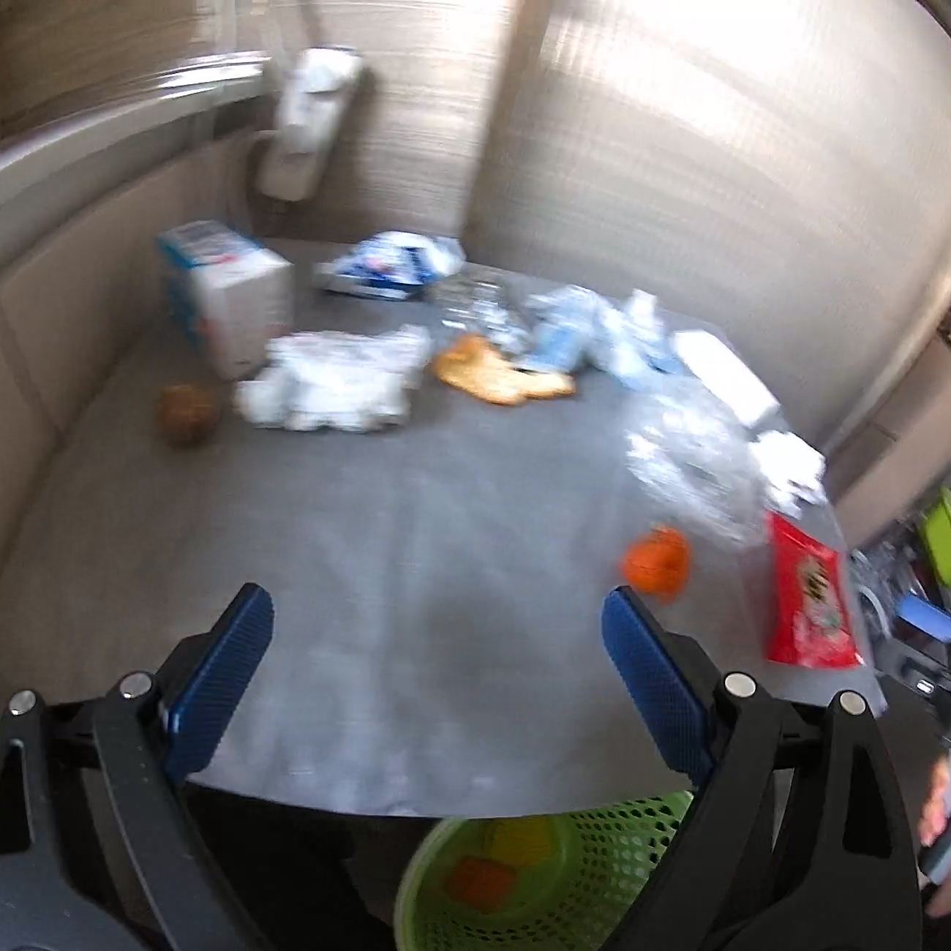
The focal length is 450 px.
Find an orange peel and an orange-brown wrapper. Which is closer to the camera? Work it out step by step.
Orange peel: pixel (658, 560), depth: about 18.5 cm
Orange-brown wrapper: pixel (504, 370), depth: about 27.1 cm
Depths: 18.5 < 27.1
Answer: orange peel
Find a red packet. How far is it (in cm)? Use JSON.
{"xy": [811, 600], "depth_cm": 19.4}
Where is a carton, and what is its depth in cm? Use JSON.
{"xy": [226, 301], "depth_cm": 19.6}
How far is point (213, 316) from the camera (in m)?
0.202
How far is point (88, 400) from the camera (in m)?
0.208
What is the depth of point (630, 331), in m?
0.255
